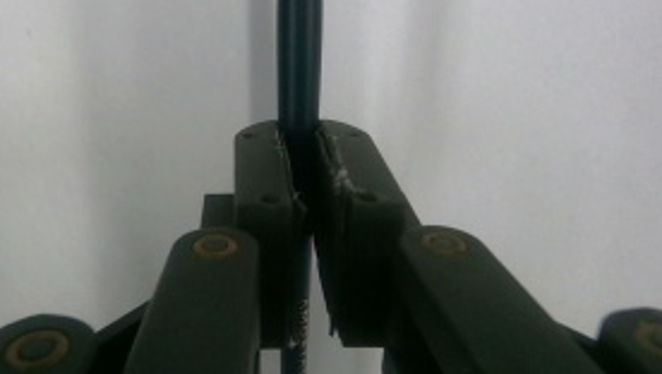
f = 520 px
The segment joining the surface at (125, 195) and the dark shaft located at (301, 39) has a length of eight centimetres.
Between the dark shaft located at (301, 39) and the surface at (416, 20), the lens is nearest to the dark shaft located at (301, 39).
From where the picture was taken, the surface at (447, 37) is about fourteen centimetres away.
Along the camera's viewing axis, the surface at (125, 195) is fifteen centimetres out.
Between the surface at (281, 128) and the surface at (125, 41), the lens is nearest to the surface at (281, 128).
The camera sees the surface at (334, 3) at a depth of fourteen centimetres.
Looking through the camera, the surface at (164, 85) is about fourteen centimetres away.
